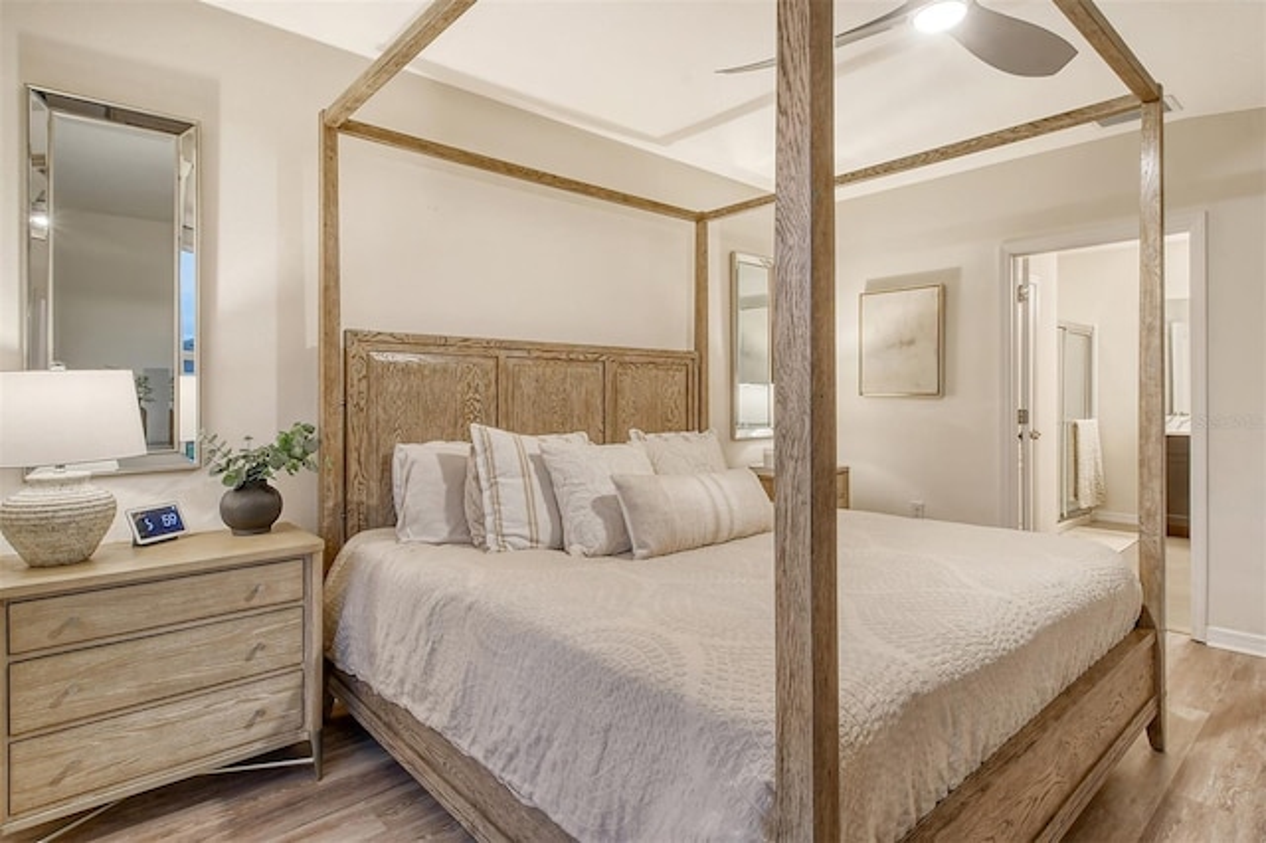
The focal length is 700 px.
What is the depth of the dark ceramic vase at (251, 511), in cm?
229.1
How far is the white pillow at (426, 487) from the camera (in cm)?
250.0
